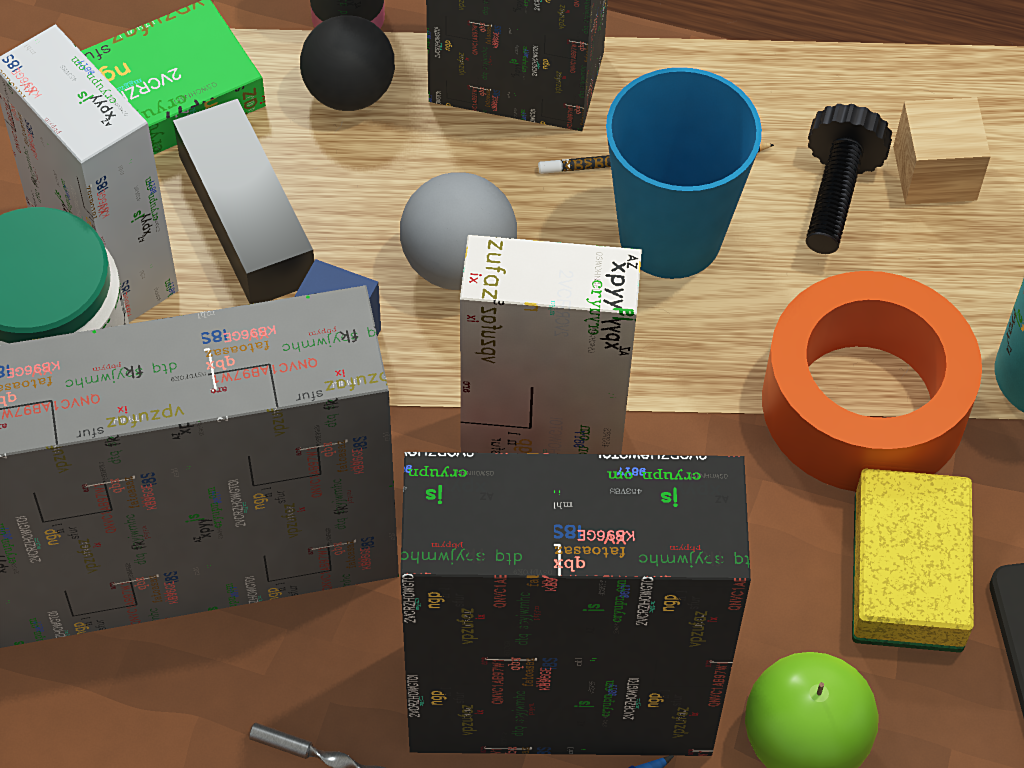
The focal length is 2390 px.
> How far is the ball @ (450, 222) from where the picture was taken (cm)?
around 132cm
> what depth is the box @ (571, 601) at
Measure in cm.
around 108cm
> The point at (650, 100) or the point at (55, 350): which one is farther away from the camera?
the point at (650, 100)
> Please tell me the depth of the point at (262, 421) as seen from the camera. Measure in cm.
around 111cm
